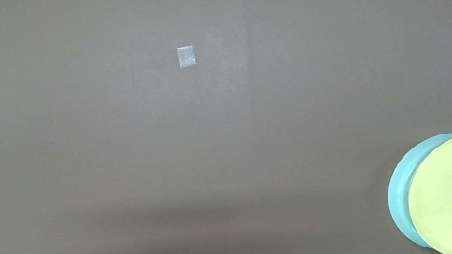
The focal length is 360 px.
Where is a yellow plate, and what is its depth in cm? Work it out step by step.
Location: (441, 181)
Edge pixels: (439, 146), (439, 251)
Size in the image = 251 - 146 = 105 px
True size ≈ 14.8 cm
Distance = focal length * true size / size in the image = 360 * 14.8 / 105 = 50.7 cm
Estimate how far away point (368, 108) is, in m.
0.535
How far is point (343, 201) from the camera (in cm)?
55.3
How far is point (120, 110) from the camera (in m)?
0.557
